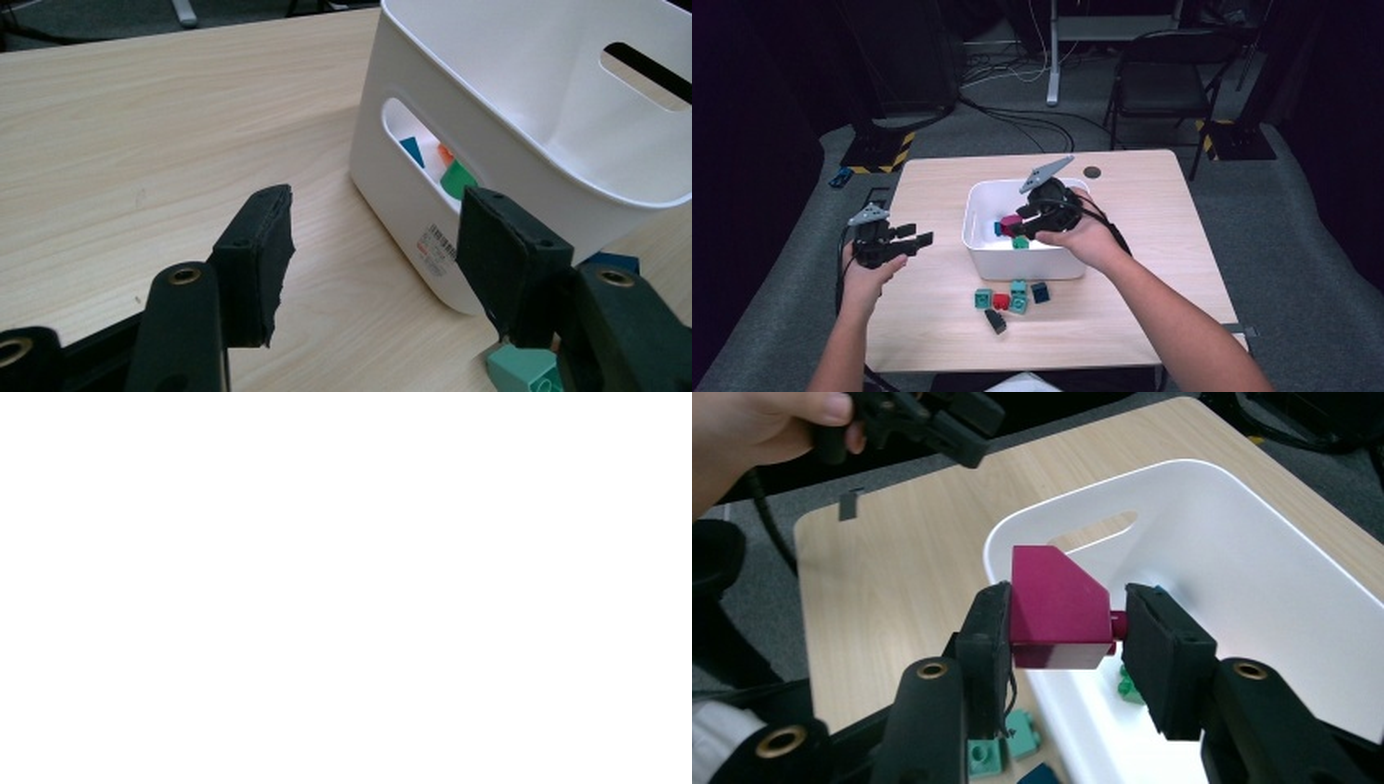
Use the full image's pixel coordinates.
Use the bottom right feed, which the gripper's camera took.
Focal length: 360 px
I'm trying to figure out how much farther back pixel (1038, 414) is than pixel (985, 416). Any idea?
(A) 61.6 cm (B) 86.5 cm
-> A
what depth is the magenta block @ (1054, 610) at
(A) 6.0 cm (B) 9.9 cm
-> B
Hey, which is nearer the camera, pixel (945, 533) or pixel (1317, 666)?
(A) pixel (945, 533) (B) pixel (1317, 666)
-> B
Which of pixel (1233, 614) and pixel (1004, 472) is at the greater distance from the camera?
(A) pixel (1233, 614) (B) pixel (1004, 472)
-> B
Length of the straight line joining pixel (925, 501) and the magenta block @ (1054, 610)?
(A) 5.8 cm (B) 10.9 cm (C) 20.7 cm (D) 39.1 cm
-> D
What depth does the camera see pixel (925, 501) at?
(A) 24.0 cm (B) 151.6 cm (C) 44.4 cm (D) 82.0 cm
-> C
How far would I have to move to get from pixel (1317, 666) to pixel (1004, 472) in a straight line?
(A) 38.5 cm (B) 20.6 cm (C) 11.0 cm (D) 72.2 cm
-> A
